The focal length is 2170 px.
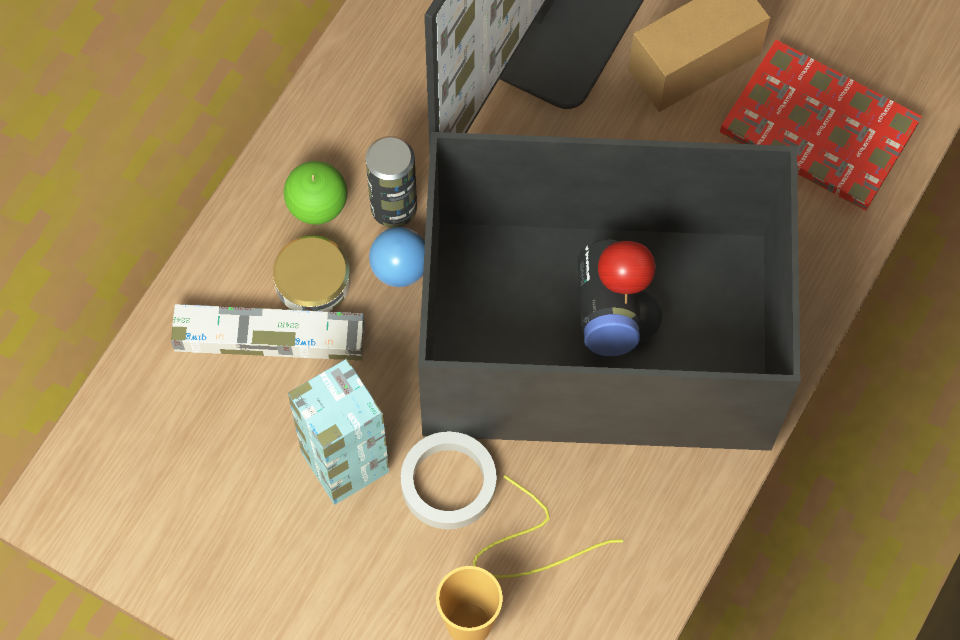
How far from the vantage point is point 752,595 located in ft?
10.32

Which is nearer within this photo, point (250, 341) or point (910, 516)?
point (250, 341)

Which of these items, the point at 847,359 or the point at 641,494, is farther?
the point at 847,359

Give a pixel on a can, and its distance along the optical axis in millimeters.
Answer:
(391, 181), 2333 millimeters

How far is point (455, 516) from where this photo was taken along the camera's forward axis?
2.30 m

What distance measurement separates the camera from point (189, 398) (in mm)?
2375

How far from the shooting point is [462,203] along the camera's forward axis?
2.40 m

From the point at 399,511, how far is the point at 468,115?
0.44m

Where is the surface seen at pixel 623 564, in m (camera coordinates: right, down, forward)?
(0.153, 0.260, 2.309)

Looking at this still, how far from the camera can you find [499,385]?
219.8cm

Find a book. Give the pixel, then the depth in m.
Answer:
(822, 123), 2.483 m

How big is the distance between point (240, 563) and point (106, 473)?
7.06 inches

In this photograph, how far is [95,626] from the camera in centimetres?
312.4

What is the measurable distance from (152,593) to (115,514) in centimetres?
9.8

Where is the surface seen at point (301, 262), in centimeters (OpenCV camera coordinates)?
(-19.7, -6.4, 239.7)

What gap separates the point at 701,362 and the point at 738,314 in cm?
7.2

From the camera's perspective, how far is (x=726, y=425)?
228.5cm

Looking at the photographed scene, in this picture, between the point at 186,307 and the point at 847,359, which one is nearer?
the point at 186,307

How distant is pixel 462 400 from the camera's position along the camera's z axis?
2.25 metres
